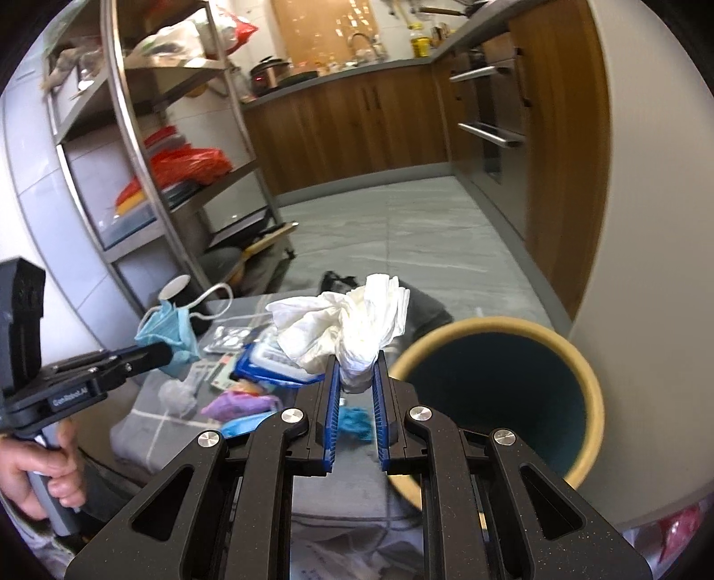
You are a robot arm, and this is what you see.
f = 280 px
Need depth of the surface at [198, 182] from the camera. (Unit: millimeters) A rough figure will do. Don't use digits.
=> Five hundred ninety-five millimetres.
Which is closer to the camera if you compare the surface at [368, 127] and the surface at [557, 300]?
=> The surface at [557, 300].
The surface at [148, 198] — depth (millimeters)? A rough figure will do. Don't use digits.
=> Four hundred thirty-eight millimetres.
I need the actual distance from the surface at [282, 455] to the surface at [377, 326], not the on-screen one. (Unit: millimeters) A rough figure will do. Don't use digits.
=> Sixty-eight millimetres.
